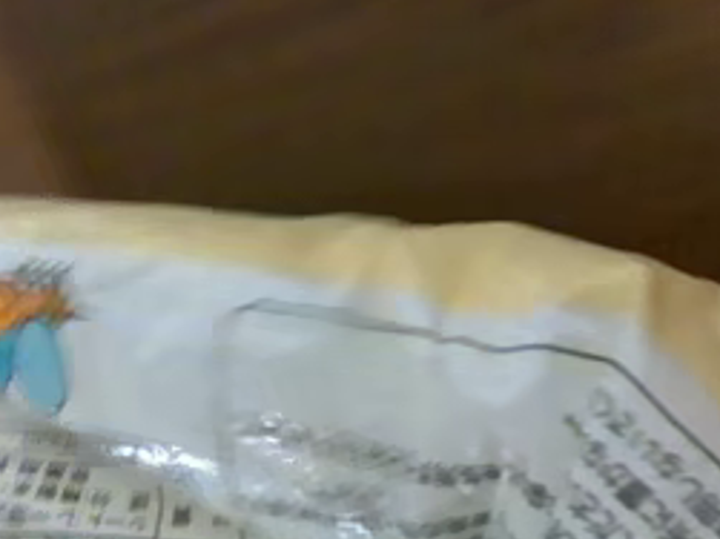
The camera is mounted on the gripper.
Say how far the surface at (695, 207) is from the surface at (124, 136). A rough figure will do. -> 0.10 metres.
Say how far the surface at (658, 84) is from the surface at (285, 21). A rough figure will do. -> 0.06 metres.
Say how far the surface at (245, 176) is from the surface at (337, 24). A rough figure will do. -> 0.03 metres.
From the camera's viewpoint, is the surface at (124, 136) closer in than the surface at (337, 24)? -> No.
